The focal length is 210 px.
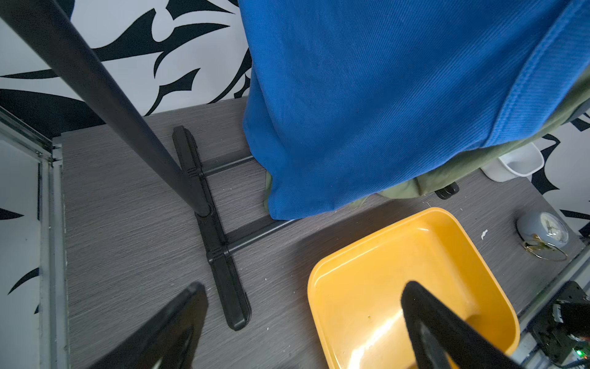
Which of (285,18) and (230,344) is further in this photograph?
(230,344)

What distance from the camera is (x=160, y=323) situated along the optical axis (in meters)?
0.072

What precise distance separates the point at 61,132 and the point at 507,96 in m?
0.703

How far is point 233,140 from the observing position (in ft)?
1.639

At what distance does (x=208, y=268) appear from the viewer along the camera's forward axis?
0.378 metres

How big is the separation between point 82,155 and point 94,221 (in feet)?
0.469

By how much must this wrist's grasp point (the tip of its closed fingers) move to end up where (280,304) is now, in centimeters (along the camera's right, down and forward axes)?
(-3.6, 16.5, 27.8)

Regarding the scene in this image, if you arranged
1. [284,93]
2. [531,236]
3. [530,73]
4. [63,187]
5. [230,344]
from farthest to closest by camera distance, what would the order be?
1. [531,236]
2. [63,187]
3. [230,344]
4. [284,93]
5. [530,73]

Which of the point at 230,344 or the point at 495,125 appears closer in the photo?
the point at 495,125

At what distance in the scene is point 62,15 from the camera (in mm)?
103

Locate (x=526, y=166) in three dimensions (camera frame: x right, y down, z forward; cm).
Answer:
(65.7, -3.1, 60.0)

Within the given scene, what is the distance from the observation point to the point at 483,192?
577 millimetres

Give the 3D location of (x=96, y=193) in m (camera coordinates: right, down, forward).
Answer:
(-0.397, 0.029, 0.400)

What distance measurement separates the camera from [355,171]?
252 mm

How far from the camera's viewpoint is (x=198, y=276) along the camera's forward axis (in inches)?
14.58

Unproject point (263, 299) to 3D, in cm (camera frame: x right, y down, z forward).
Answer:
(-6.8, 20.5, 37.2)

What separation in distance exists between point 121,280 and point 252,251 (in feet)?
0.725

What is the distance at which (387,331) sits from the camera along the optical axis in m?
0.382

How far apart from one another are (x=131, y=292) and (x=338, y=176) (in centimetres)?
38.8

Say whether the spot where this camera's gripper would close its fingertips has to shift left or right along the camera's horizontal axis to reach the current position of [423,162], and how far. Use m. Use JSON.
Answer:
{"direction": "right", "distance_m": 0.106}

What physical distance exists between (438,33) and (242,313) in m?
0.395

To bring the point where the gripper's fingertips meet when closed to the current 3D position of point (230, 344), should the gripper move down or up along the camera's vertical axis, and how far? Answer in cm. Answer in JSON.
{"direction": "down", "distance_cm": 20.6}

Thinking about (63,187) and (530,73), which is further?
(63,187)

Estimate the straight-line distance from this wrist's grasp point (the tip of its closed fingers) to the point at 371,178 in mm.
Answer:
166

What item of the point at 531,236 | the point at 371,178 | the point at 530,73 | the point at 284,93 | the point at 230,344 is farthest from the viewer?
the point at 531,236

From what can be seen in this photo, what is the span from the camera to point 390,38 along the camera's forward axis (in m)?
0.171

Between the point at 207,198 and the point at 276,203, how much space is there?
0.135 m
